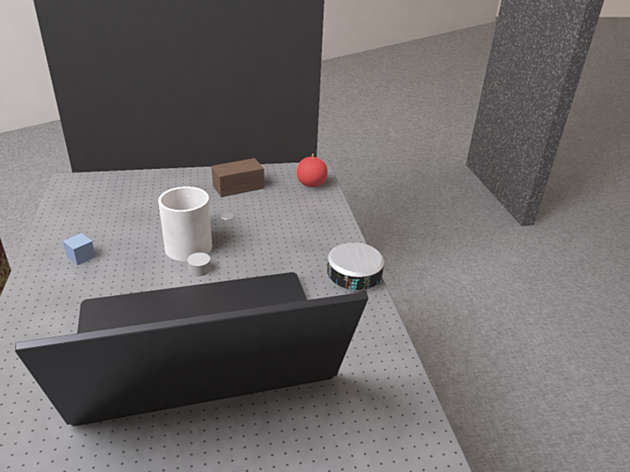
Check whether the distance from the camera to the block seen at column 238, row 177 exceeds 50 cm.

yes

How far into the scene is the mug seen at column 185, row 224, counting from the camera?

82.7 cm

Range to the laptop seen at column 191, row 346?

51.7 cm

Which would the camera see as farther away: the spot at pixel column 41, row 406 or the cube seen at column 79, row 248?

the cube seen at column 79, row 248

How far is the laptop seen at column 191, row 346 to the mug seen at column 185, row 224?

34.2 cm

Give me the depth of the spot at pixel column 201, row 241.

85.8 cm

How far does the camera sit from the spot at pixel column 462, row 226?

214.1 cm

